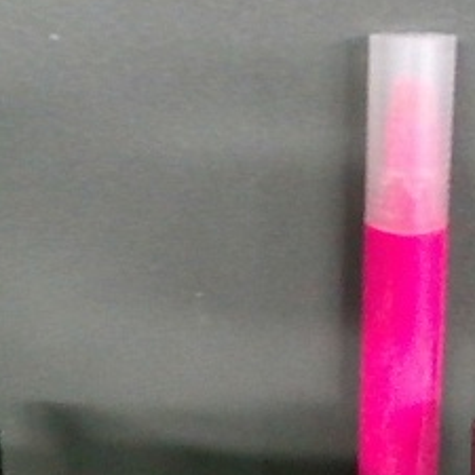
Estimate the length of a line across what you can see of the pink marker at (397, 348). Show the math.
Real span: about 1.5 cm
Edges: (362, 347), (442, 350)
Span in the image = sqrt((442 - 362)^2 + (350 - 347)^2) = 80 px
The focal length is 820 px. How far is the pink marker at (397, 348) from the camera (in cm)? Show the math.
Depth = focal length * real span / span in the image = 820 * 1.5 / 80 = 15.4 cm
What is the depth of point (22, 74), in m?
0.152
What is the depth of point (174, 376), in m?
0.164
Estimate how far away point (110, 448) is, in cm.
16.7
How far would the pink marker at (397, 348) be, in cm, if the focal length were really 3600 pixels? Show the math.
Depth = focal length * real span / span in the image = 3600 * 1.5 / 80 = 67.5 cm
